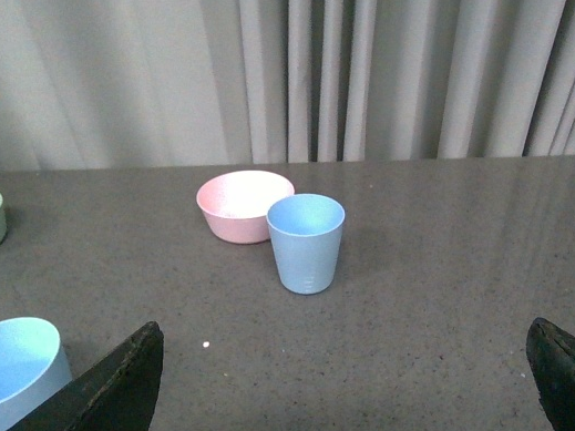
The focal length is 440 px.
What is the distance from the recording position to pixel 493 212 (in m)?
0.566

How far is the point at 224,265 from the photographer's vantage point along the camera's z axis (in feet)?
1.612

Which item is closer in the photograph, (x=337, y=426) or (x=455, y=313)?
(x=337, y=426)

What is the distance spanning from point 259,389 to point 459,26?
558mm

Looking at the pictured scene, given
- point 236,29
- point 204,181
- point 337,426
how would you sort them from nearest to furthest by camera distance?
point 337,426, point 236,29, point 204,181

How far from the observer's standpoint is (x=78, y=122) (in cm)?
69.1

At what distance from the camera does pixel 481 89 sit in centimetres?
66.2

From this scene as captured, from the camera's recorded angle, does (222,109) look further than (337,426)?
Yes

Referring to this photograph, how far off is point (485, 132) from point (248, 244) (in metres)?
0.447

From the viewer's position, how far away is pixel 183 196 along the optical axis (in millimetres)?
627

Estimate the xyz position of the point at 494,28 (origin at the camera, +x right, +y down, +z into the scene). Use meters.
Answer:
(0.289, -0.262, 0.610)

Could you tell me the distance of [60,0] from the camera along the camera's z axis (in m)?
0.603

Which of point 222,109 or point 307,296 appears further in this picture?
point 222,109

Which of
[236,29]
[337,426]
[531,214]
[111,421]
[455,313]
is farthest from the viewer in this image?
[236,29]

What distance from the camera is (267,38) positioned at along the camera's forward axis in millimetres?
610

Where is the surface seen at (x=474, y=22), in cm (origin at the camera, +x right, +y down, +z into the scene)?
(25.7, -26.5, 60.2)

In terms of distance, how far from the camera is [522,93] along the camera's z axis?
25.38 inches

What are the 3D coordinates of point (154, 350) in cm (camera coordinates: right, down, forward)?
(-2.8, 2.9, 9.4)

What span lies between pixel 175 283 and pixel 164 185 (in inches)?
9.11

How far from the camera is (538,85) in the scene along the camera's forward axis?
638 mm

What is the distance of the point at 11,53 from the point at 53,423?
0.714 m

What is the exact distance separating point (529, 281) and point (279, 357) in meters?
0.273

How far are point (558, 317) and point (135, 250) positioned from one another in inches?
17.90
